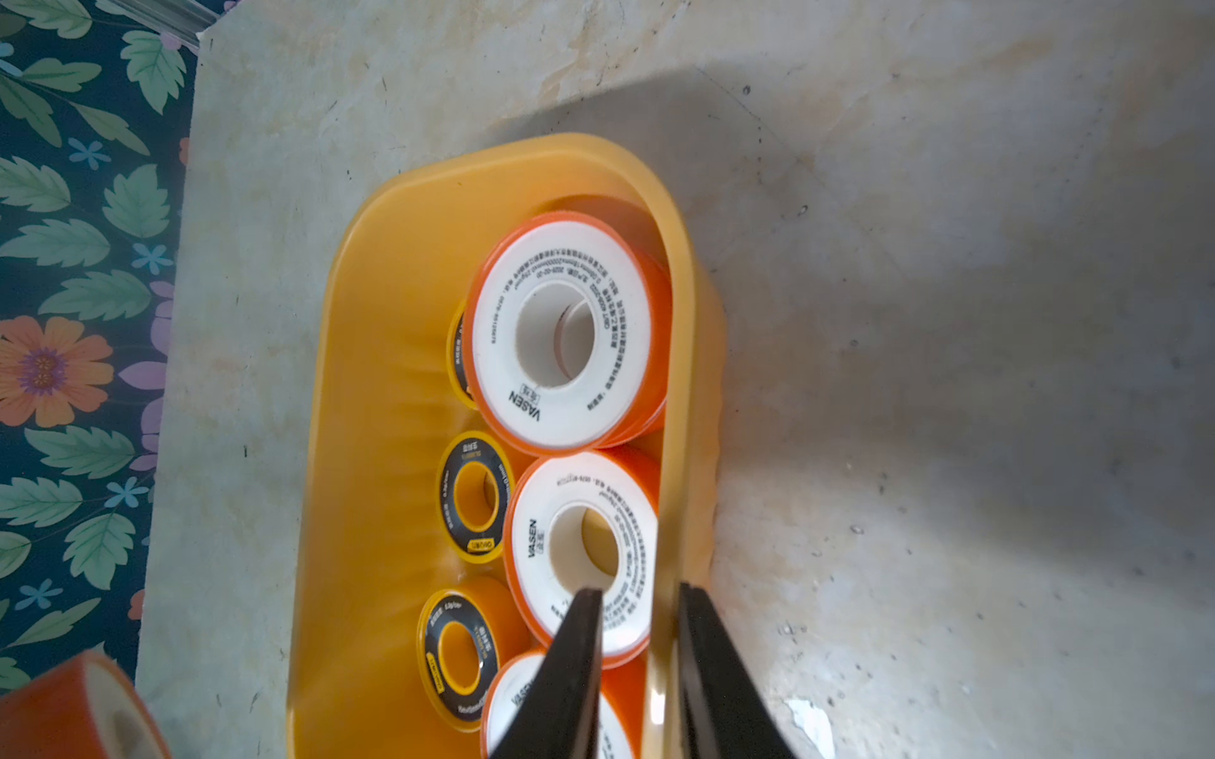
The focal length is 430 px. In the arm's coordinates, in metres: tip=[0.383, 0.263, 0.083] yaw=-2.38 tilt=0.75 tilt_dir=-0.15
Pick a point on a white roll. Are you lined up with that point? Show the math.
White roll: at (605, 483)
Spot straight below the gripper: (719, 539)
Offset right in the image ≈ -0.026 m
Offset up in the image ≈ 0.021 m
Image right, in the arm's axes = (cos(yaw), sin(yaw)) = (cos(-2.38), sin(-2.38)) = (-0.724, -0.690)
Image up, in the arm's axes = (-sin(yaw), cos(yaw)) = (0.690, -0.724)
Move = offset right · image right + offset up · image up = -0.026 · (-0.724, -0.690) + 0.021 · (0.690, -0.724) = (0.033, 0.003) m
Goal = tip + move = (0.383, 0.263) + (0.033, 0.003) = (0.416, 0.266) m
Length of the move = √(0.033² + 0.003²) = 0.033 m
Lined up (within 0.02 m)? 0.033 ≥ 0.02, so no
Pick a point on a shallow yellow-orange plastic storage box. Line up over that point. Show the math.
Shallow yellow-orange plastic storage box: at (377, 557)
Spot straight below the gripper: (719, 539)
Offset right in the image ≈ -0.141 m
Offset up in the image ≈ -0.018 m
Image right, in the arm's axes = (cos(yaw), sin(yaw)) = (cos(-2.38), sin(-2.38)) = (-0.724, -0.690)
Image up, in the arm's axes = (-sin(yaw), cos(yaw)) = (0.690, -0.724)
Move = offset right · image right + offset up · image up = -0.141 · (-0.724, -0.690) + (-0.018) · (0.690, -0.724) = (0.090, 0.110) m
Goal = tip + move = (0.383, 0.263) + (0.090, 0.110) = (0.473, 0.373) m
Length of the move = √(0.090² + 0.110²) = 0.142 m
Lined up already (within 0.02 m)? 0.142 ≥ 0.02, so no
